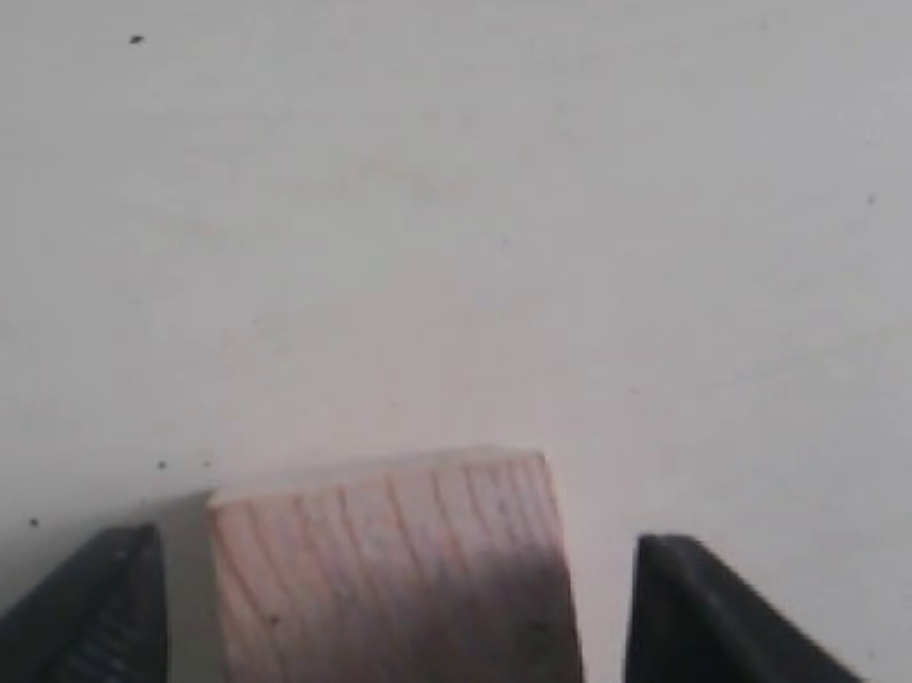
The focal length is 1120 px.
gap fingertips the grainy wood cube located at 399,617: 12 millimeters
